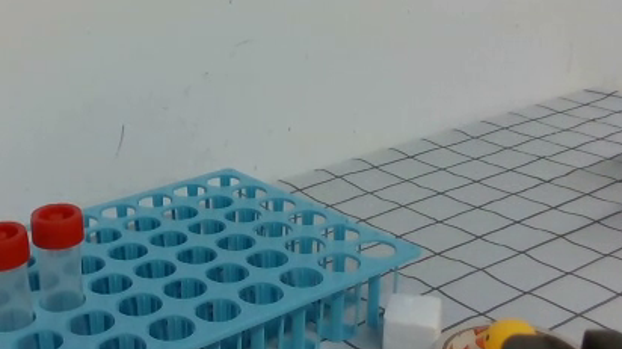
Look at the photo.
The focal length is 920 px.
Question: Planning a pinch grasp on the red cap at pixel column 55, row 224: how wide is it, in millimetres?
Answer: Roughly 29 mm

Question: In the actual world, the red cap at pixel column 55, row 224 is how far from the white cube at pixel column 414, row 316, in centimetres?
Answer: Roughly 23.9 cm

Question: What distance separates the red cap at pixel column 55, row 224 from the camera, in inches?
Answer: Roughly 20.2 in

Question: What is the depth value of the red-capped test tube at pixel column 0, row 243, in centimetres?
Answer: Roughly 49.1 cm

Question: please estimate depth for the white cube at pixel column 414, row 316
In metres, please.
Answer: Roughly 0.590 m

